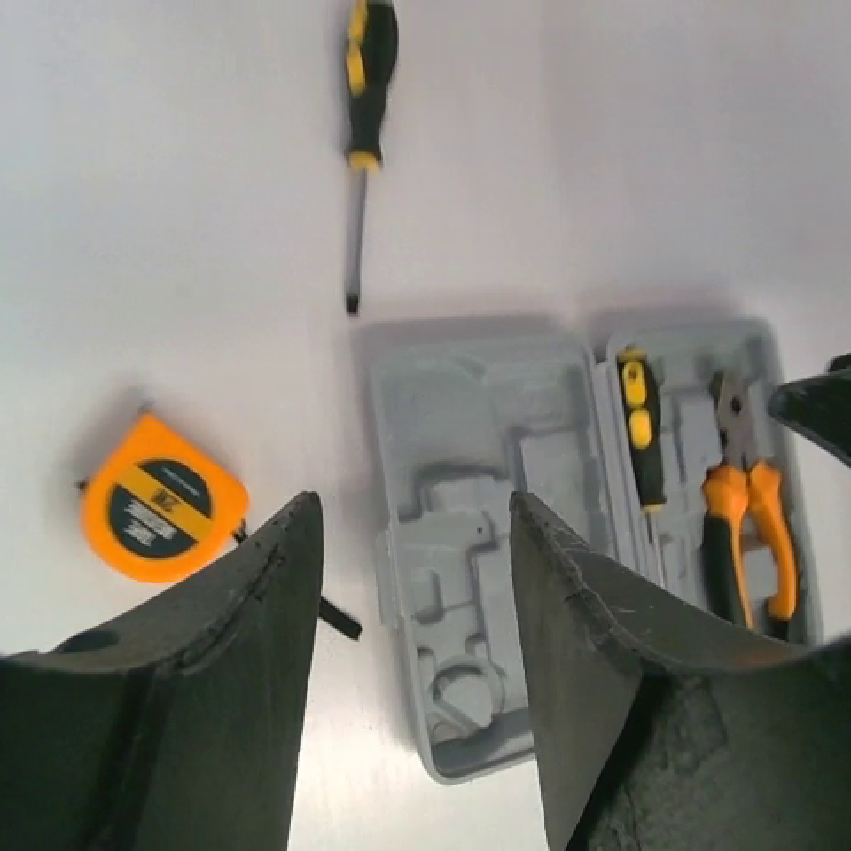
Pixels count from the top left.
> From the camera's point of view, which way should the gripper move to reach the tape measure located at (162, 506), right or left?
left
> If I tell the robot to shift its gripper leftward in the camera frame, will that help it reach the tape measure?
yes
